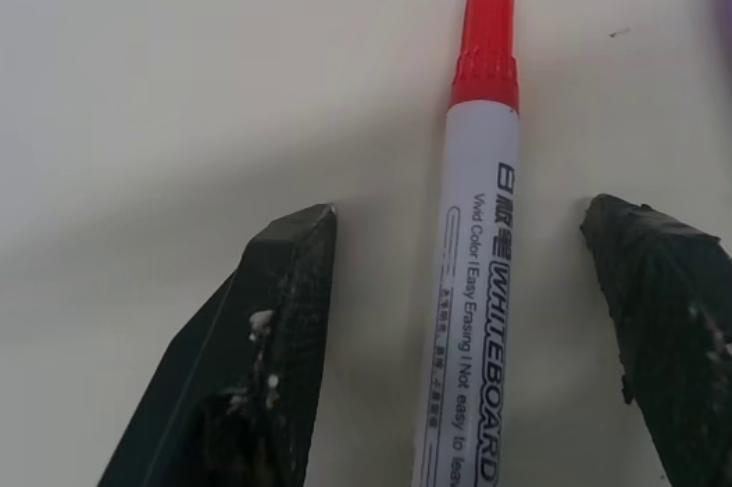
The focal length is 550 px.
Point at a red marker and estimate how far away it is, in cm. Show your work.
Pixel: (468, 296)
Endpoints: (439, 234), (512, 240)
Apparent size = sqrt((512 - 439)^2 + (240 - 234)^2) = 73 px
Real size: about 1.3 cm
Distance = focal length * real size / apparent size = 550 * 1.3 / 73 = 9.8 cm
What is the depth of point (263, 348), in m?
0.064
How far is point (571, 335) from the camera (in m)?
0.104
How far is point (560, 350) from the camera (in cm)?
10.3
